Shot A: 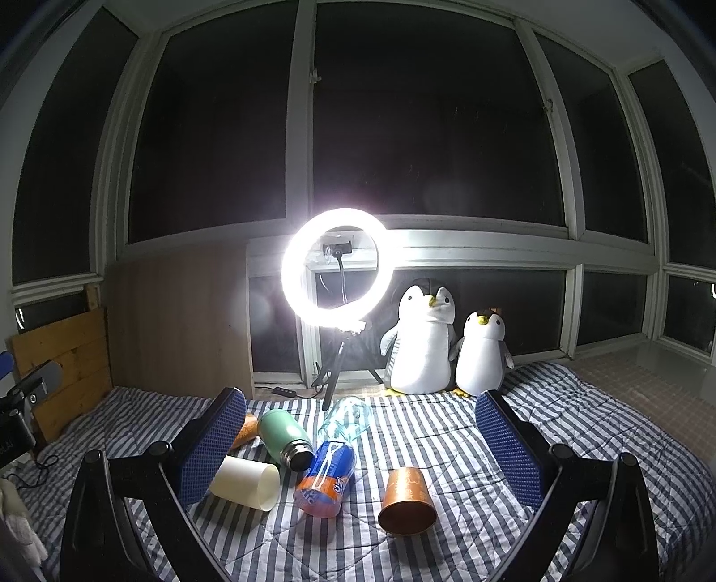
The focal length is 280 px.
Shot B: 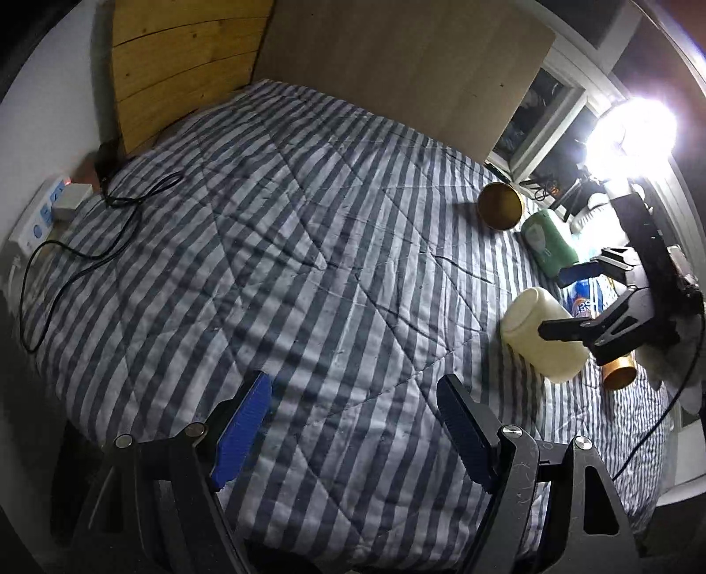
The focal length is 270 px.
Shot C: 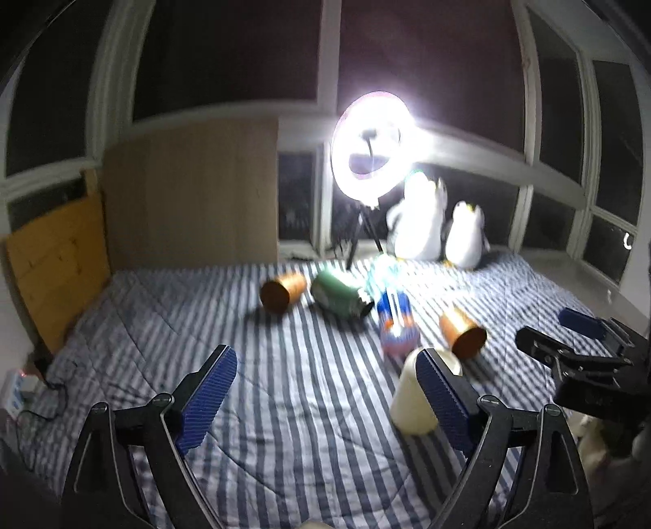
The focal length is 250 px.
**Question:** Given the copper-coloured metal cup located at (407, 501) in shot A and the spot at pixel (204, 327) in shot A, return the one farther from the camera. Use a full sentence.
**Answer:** Between the spot at pixel (204, 327) in shot A and the copper-coloured metal cup located at (407, 501) in shot A, the one that lies farther from the camera is the spot at pixel (204, 327) in shot A.

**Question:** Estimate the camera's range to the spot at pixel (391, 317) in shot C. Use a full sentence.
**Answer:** The spot at pixel (391, 317) in shot C lies at roughly 0.408 m from the camera.

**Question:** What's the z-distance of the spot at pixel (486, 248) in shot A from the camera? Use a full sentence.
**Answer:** The camera is separated from the spot at pixel (486, 248) in shot A by 0.709 m.

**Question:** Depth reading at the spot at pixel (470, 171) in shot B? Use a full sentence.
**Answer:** The camera is separated from the spot at pixel (470, 171) in shot B by 0.462 m.

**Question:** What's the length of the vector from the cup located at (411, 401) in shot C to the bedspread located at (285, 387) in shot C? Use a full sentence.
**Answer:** The bedspread located at (285, 387) in shot C lies at a distance from the cup located at (411, 401) in shot C of about 0.178 m.

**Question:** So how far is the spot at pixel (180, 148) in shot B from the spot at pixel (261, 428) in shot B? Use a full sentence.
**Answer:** Measured point to point, the spot at pixel (180, 148) in shot B and the spot at pixel (261, 428) in shot B are 0.360 m apart.

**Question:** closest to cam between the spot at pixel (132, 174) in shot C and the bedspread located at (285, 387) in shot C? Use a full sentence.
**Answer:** From the camera's viewpoint, the closer of the spot at pixel (132, 174) in shot C and the bedspread located at (285, 387) in shot C is the bedspread located at (285, 387) in shot C.

